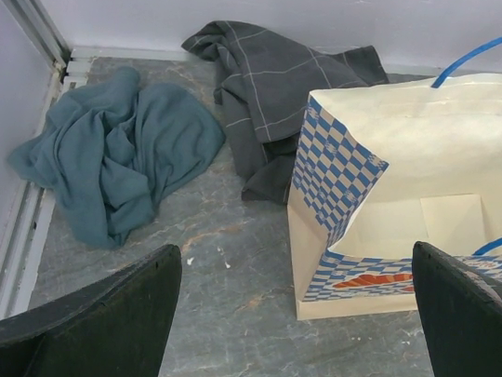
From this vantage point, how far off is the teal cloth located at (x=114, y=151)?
It's roughly 50.5 centimetres from the lens.

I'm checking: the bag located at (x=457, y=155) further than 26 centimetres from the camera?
yes

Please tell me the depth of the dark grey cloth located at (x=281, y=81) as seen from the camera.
About 55.0 centimetres from the camera.

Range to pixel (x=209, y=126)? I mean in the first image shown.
Pixel (x=209, y=126) sits about 57.7 centimetres away.

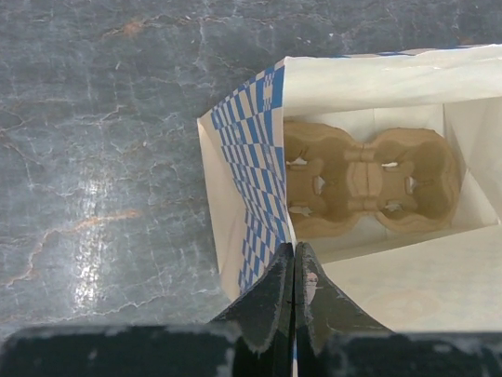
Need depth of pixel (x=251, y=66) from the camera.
Around 40.2 centimetres.

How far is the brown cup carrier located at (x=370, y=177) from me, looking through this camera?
38.0 centimetres from the camera.

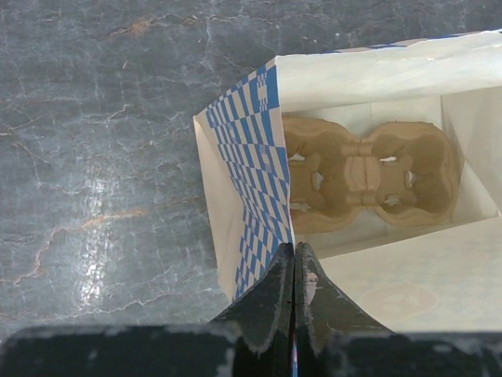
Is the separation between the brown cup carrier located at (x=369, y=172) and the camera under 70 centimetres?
yes

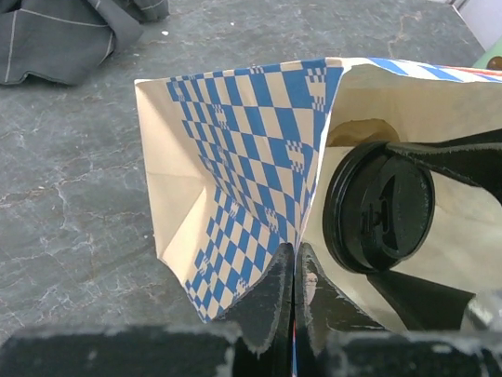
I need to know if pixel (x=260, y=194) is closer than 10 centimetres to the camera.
no

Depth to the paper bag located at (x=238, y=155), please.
Approximately 18.6 centimetres.

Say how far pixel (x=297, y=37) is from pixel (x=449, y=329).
That's roughly 48.7 centimetres.

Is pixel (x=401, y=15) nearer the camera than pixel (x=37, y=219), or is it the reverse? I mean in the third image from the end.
The nearer one is pixel (x=37, y=219).

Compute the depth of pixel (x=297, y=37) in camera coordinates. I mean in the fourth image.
58.7 centimetres or so.

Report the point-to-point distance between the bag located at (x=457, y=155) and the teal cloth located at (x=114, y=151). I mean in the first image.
They're about 39.1 centimetres apart.

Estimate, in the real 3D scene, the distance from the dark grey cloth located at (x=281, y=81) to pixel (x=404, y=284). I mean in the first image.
roughly 33.5 centimetres

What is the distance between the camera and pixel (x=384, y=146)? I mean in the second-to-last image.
Roughly 38.9 centimetres.

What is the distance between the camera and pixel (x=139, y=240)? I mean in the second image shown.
It's roughly 38.7 centimetres from the lens.

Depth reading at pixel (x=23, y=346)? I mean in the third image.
Approximately 3.5 centimetres.

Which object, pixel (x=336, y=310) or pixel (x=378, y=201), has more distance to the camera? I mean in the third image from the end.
Looks like pixel (x=378, y=201).

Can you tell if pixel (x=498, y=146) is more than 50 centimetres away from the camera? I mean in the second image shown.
no

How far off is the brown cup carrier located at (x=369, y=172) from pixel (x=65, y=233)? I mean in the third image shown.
About 28.2 centimetres apart.

